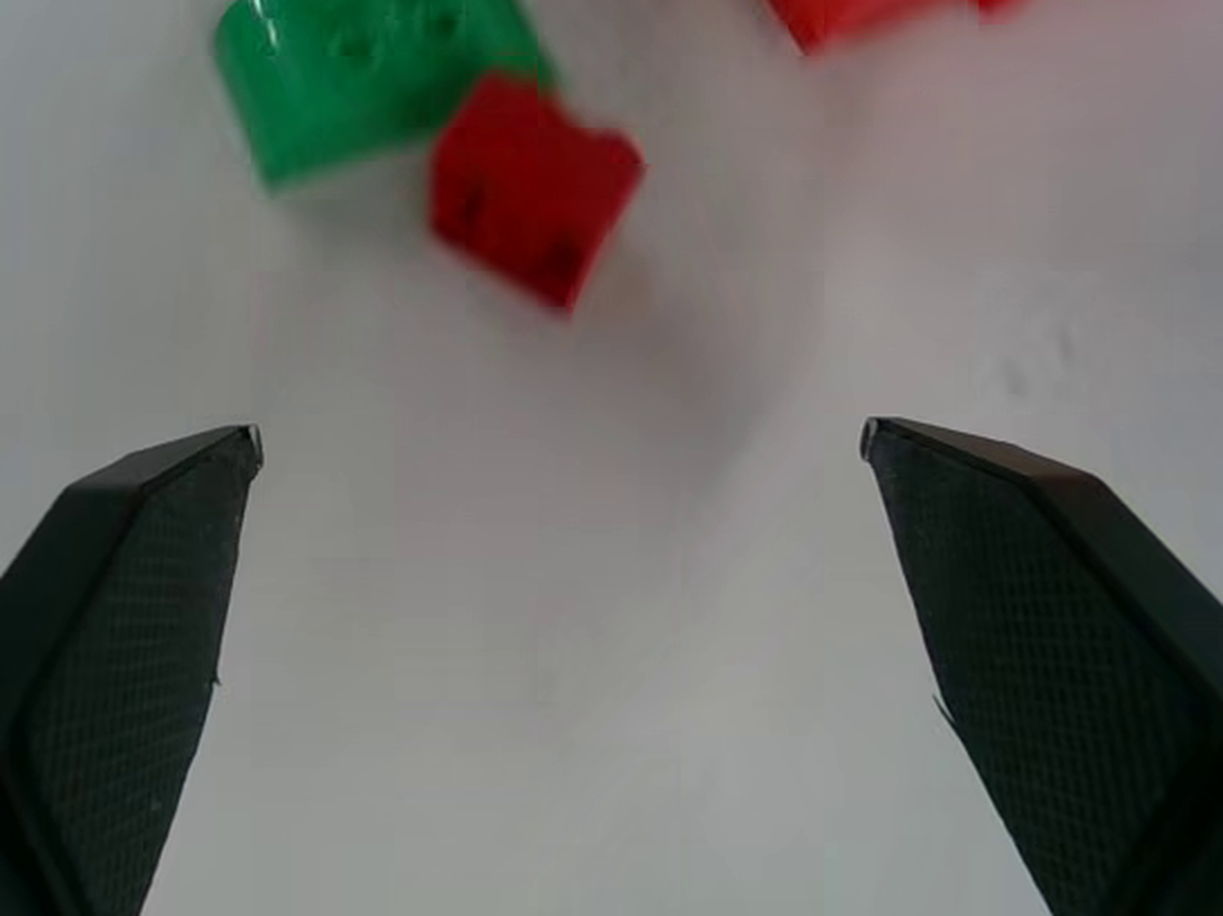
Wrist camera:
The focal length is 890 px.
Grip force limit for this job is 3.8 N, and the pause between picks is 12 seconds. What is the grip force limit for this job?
3.8 N
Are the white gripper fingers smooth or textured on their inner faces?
Textured, but the fingers are dark, not white.
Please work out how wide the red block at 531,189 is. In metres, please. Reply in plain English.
0.033 m, roughly.
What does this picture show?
It shows an open, dark two-fingered gripper over a pale surface, with one green and two red pieces near the top.
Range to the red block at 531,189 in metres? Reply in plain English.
I'd estimate 0.149 m.
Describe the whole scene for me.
Two dark gripper fingers with textured inner faces reach in from the lower left and lower right over a pale, plain surface. A green piece and a red piece sit close together toward the upper left, and another red piece is cut off by the top edge at the right. The space between the fingers is empty, and the coloured pieces look blurry.
